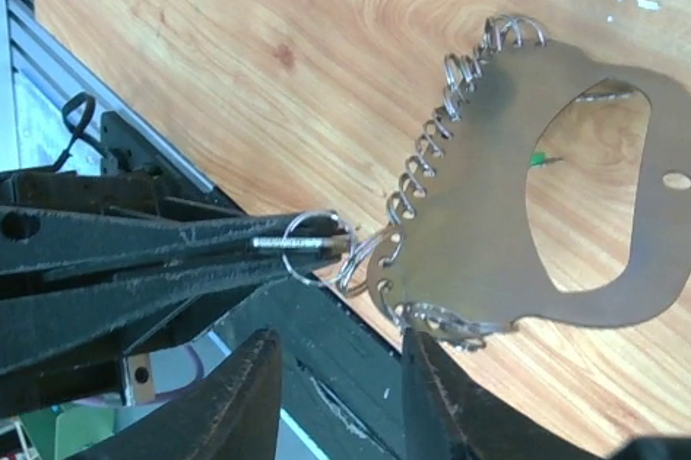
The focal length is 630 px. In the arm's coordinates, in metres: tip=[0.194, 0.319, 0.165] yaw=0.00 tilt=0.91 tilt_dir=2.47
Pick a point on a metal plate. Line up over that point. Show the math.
Metal plate: at (535, 75)
Where the gripper would land: (603, 214)
Gap right in the image ≈ -0.023 m
Gap up in the image ≈ 0.053 m
Image right, in the arm's axes = (cos(yaw), sin(yaw)) = (cos(0.00), sin(0.00)) = (1.000, 0.000)
Image up, in the arm's axes = (-sin(yaw), cos(yaw)) = (0.000, 1.000)
Move = gap right × image right + gap up × image up = -0.023 × (1.000, 0.000) + 0.053 × (0.000, 1.000) = (-0.023, 0.053) m
Goal = tip + move = (0.194, 0.319) + (-0.023, 0.053) = (0.171, 0.372) m
Length of the move = √((-0.023)² + 0.053²) = 0.058 m
Already lined up (within 0.02 m)? 0.058 ≥ 0.02, so no
